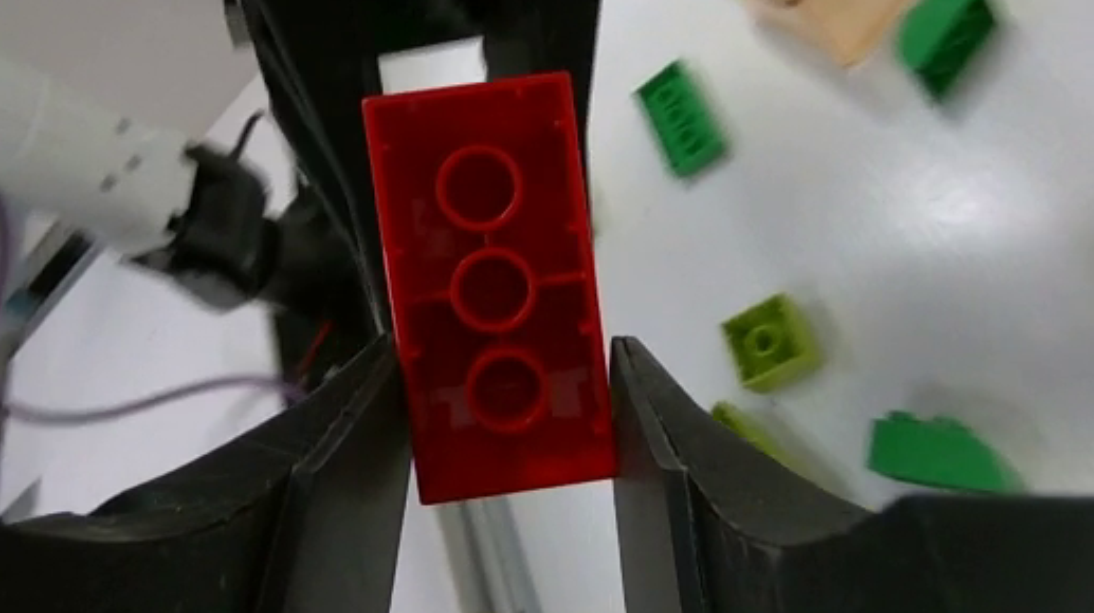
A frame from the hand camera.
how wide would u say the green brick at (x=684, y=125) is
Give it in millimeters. 32 mm
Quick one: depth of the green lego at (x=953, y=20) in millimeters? 337 mm
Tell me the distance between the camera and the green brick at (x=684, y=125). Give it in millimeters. 437 mm
